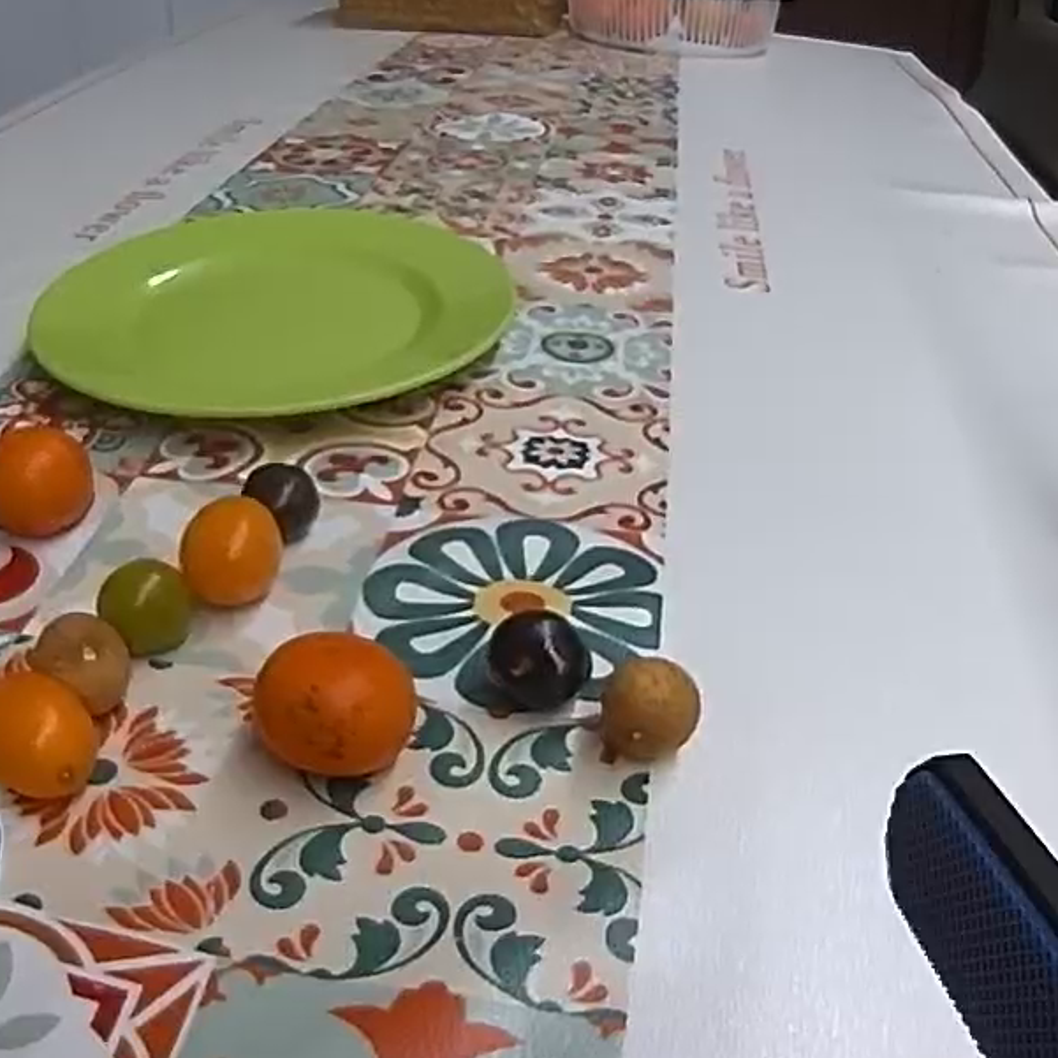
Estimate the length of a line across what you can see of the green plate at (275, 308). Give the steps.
True size ≈ 21.3 cm
Opposite edges: (31, 325), (513, 301)
Apparent size = √((513 - 31)² + (325 - 301)²) = 483 px
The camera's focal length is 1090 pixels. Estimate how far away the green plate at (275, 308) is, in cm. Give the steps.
Depth = focal length × true size / apparent size = 1090 × 21.3 / 483 = 48.1 cm
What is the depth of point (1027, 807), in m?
0.249
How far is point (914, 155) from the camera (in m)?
0.784
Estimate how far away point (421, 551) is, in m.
0.346
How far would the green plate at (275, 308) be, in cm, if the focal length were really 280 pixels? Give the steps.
Depth = focal length × true size / apparent size = 280 × 21.3 / 483 = 12.3 cm
